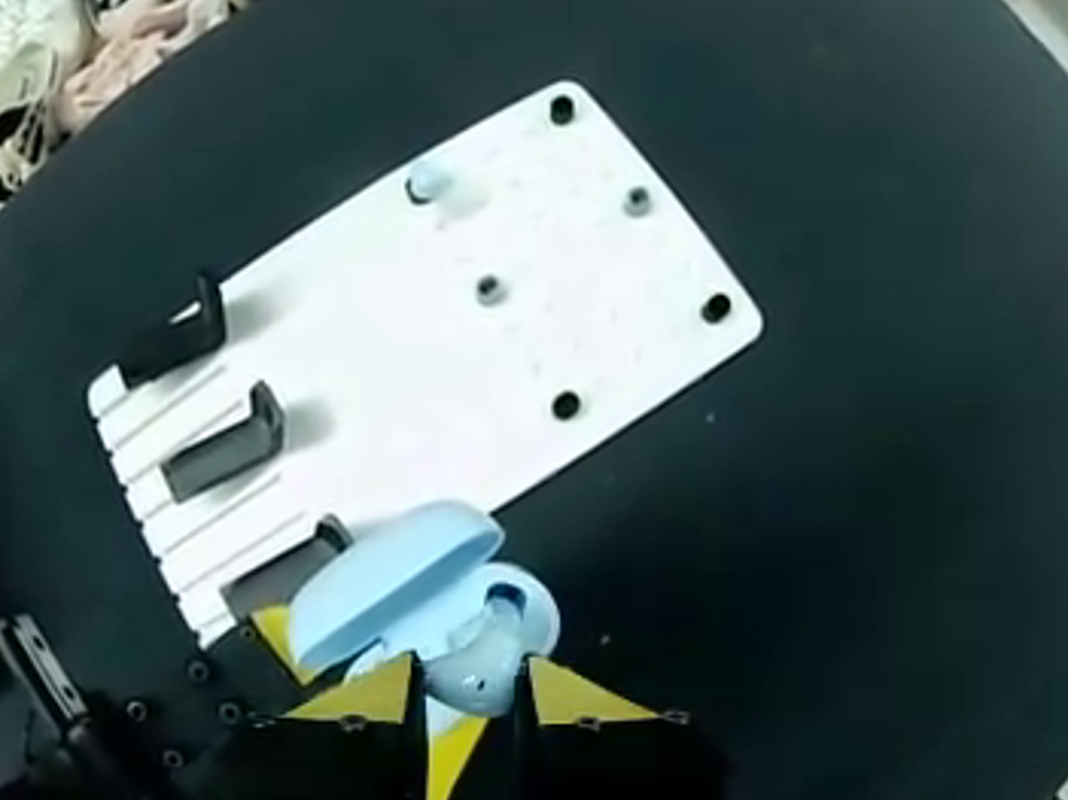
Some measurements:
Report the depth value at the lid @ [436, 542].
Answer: 4 inches
